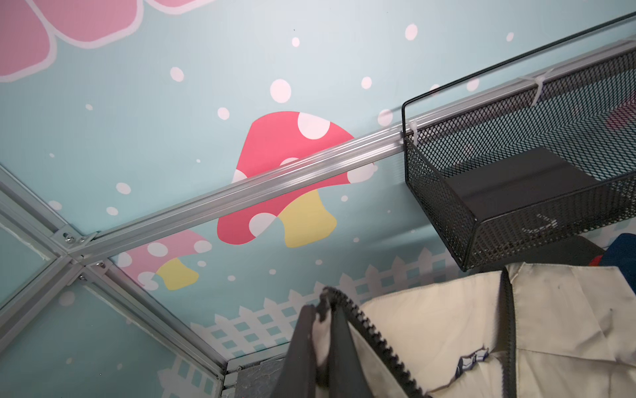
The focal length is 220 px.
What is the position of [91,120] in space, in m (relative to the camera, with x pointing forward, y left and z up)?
(0.280, 0.290, 0.086)

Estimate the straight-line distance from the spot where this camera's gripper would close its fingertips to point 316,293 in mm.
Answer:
439

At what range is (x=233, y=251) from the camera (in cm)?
41.3

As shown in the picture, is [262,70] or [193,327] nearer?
[262,70]

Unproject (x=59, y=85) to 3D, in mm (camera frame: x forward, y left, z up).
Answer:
(258, 305, 118)

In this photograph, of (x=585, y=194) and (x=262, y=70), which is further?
(x=262, y=70)

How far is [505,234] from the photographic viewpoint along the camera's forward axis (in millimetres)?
209

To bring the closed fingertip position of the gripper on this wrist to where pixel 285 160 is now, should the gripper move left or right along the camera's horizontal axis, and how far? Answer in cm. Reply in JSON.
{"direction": "left", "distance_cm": 5.4}

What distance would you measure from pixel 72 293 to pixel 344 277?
460 millimetres

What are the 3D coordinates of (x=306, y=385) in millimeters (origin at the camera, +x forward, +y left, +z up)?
(60, 4, -49)

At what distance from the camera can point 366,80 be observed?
30.1 centimetres

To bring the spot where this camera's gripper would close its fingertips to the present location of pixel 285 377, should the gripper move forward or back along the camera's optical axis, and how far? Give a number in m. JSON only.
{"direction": "back", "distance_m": 0.033}

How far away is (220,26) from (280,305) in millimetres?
491

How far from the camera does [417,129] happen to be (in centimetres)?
29.3

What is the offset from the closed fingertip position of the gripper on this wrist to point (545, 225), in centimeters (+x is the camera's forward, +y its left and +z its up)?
(11.4, -21.1, 2.2)

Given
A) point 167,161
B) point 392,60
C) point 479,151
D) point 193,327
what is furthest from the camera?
point 193,327

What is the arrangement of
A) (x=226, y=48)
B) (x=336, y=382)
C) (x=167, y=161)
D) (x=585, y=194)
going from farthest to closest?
(x=167, y=161) → (x=226, y=48) → (x=585, y=194) → (x=336, y=382)

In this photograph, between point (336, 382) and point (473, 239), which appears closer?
point (336, 382)

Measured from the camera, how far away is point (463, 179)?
0.933ft

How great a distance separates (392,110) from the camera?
1.069 feet

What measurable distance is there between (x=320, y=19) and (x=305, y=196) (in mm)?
229

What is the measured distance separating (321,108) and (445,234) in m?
0.22

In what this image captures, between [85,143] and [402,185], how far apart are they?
0.47 meters

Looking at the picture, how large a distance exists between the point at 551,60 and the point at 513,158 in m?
0.15

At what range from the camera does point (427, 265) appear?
0.50m

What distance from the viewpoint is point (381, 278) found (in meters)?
0.50

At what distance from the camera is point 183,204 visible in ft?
1.11
